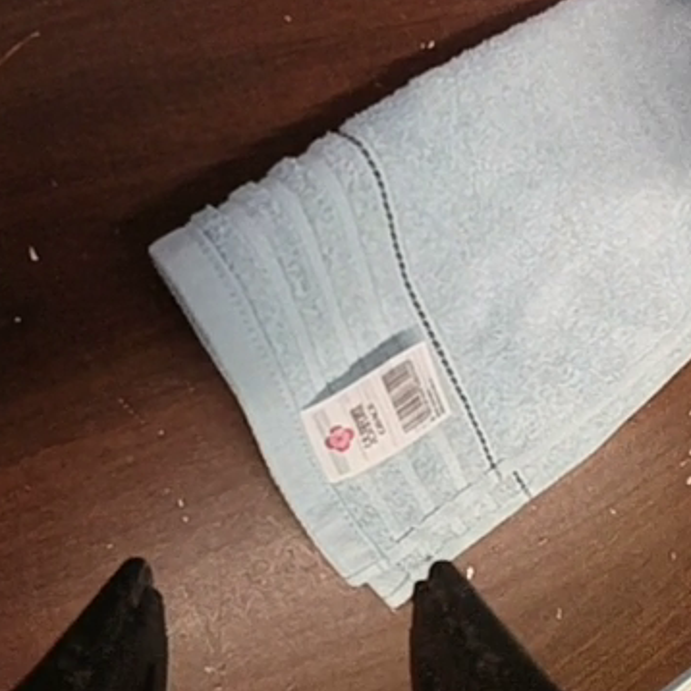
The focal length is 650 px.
**Should the end effector go left or right so it's aligned with the label located at (381, 412)?**
right

**How far forward until the jaws are level with the label located at (381, 412)? Roughly is fine. Write numbers in words.**
ten centimetres

